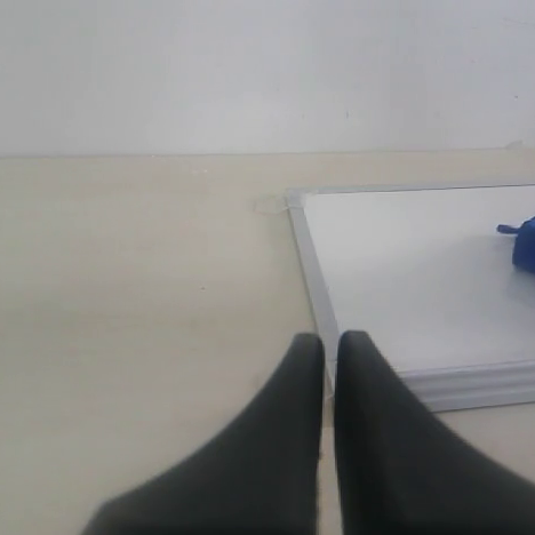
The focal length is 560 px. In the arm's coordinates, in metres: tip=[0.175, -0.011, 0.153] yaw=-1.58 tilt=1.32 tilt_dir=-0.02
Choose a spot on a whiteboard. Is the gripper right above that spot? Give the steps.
Whiteboard: at (426, 286)
Going straight down, the gripper lands: below the image
Offset right in the image ≈ 0.083 m
Offset up in the image ≈ 0.270 m
Image right, in the arm's axes = (cos(yaw), sin(yaw)) = (cos(-1.58), sin(-1.58)) = (-0.009, -1.000)
Image up, in the arm's axes = (-sin(yaw), cos(yaw)) = (1.000, -0.009)
Move = offset right * image right + offset up * image up = 0.083 * (-0.009, -1.000) + 0.270 * (1.000, -0.009) = (0.269, -0.085) m
Target = tip + move = (0.175, -0.011) + (0.269, -0.085) = (0.444, -0.096) m
Length of the move = sqrt(0.269^2 + (-0.085)^2) = 0.282 m
Lined up (within 0.02 m)? 0.282 >= 0.02, so no
